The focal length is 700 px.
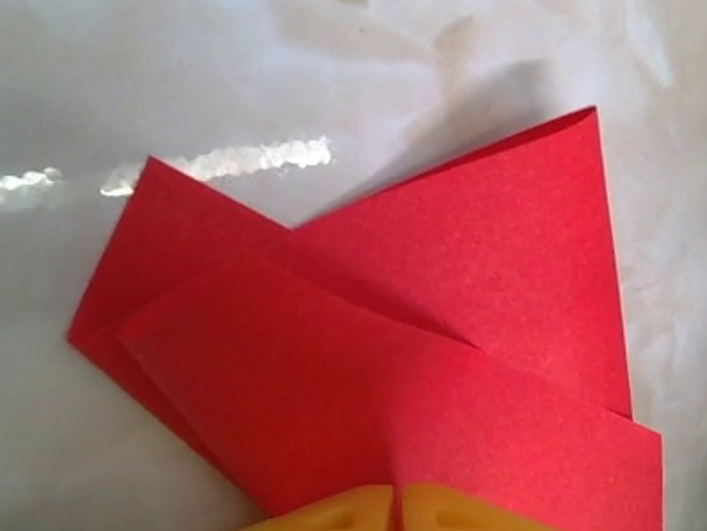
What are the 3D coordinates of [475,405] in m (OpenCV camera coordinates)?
(0.017, 0.020, 0.097)

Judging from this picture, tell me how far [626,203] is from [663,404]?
0.148 feet

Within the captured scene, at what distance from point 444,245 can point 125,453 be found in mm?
45

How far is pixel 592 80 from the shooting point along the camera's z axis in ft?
0.362

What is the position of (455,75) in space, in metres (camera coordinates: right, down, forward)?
(0.014, -0.025, 0.093)

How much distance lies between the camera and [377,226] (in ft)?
0.282

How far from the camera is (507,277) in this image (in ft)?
0.320

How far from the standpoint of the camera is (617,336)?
114 mm

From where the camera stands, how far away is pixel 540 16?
3.99 inches

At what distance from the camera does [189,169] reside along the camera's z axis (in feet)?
0.240

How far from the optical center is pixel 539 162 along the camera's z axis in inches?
3.80

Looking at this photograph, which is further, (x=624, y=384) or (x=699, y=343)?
(x=699, y=343)

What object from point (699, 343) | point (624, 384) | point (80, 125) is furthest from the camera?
point (699, 343)

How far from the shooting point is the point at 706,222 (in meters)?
0.138

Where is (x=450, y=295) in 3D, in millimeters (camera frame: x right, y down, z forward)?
(13, 4, 93)

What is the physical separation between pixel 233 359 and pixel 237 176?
2.0 cm

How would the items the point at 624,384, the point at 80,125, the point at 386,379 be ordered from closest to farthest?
the point at 80,125 → the point at 386,379 → the point at 624,384

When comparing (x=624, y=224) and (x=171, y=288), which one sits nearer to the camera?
(x=171, y=288)

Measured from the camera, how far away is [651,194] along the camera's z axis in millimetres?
124

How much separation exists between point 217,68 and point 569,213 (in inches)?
2.17
